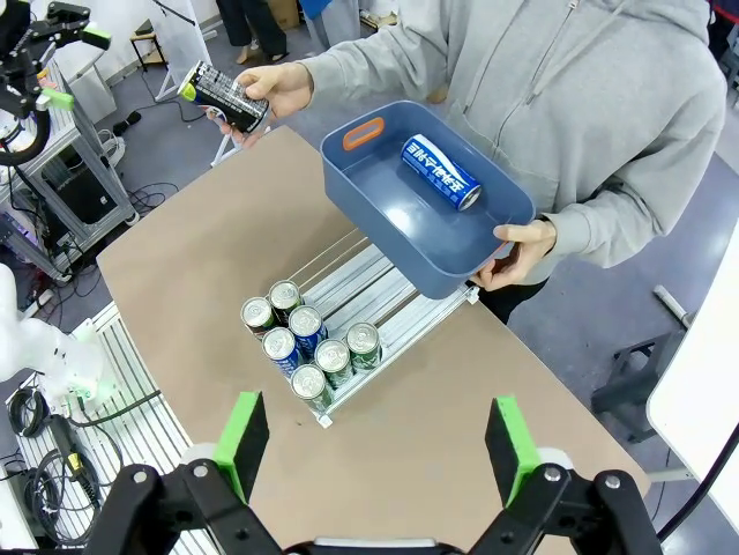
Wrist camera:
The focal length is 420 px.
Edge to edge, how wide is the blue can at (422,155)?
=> ~0.048 metres.
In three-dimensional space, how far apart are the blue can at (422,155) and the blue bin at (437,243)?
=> ~0.137 metres.
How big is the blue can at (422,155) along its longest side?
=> ~0.138 metres.
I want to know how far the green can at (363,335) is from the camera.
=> ~0.622 metres.
